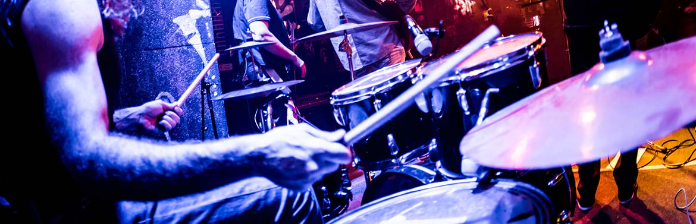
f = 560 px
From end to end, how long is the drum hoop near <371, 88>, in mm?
297 mm
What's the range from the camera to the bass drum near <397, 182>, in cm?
173.8 cm
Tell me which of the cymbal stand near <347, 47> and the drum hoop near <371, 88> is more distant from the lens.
the cymbal stand
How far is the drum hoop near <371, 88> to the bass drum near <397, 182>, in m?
0.304 m
